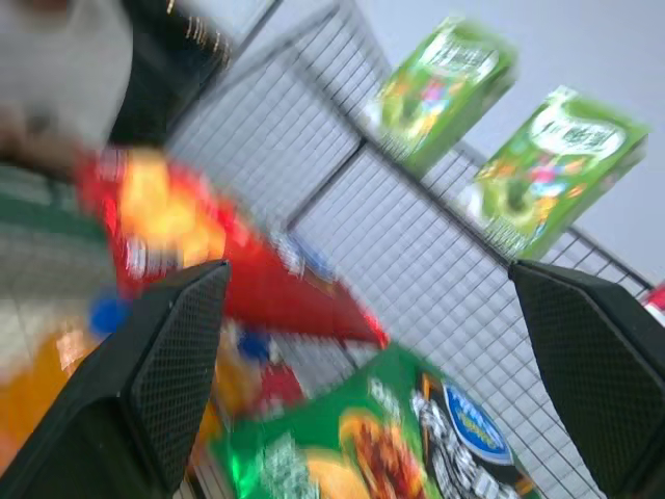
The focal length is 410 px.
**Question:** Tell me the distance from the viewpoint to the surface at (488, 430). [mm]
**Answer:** 228 mm

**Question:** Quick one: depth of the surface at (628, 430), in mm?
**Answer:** 64 mm

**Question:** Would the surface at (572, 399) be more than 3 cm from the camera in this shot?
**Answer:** yes

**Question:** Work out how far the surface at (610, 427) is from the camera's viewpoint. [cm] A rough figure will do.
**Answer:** 7 cm

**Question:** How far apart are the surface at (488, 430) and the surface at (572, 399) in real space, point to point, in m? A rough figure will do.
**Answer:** 0.17 m

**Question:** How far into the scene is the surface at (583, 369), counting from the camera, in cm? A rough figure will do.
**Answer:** 7 cm

